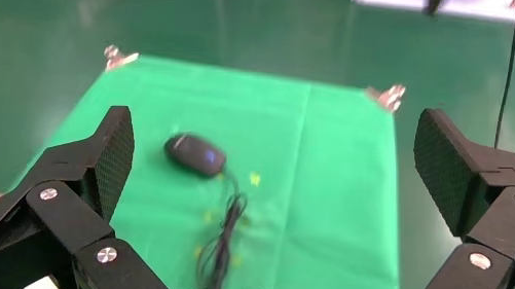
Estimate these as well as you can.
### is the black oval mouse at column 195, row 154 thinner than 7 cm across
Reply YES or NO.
YES

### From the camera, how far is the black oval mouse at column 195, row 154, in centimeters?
65.3

